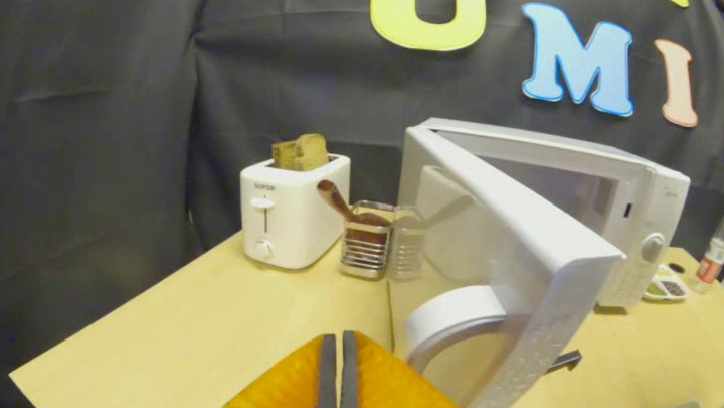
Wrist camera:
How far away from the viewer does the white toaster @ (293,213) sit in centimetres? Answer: Approximately 47.9 cm
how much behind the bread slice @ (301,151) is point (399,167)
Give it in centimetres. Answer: Approximately 31.0 cm
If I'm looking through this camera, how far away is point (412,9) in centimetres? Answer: Approximately 69.2 cm
